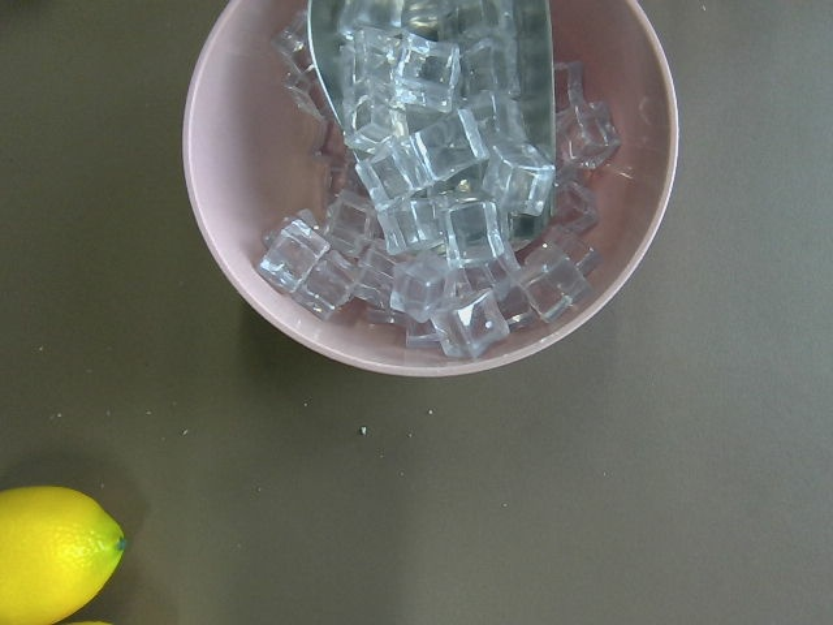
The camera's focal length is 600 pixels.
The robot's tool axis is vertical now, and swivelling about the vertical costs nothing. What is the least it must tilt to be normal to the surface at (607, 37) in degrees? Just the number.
78

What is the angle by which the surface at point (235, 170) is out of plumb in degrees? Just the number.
15

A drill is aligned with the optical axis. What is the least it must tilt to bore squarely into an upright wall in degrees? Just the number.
83

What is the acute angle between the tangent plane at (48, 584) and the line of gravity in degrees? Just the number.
63

